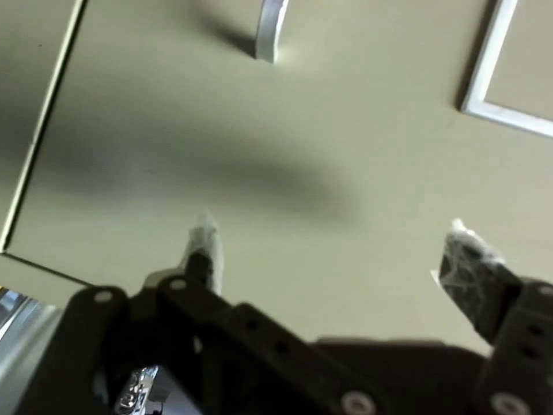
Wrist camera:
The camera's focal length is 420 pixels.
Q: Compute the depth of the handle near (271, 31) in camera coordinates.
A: 17.0 centimeters
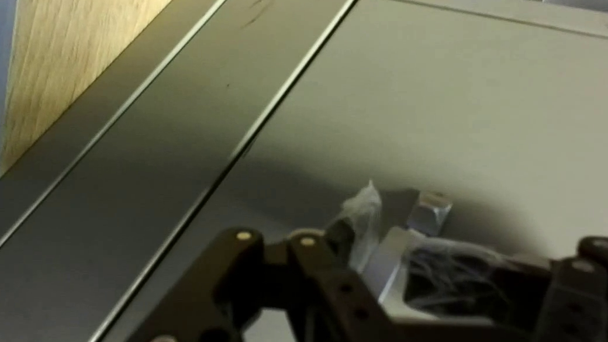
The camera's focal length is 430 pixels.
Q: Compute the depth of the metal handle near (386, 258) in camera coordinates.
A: 13.2 centimeters
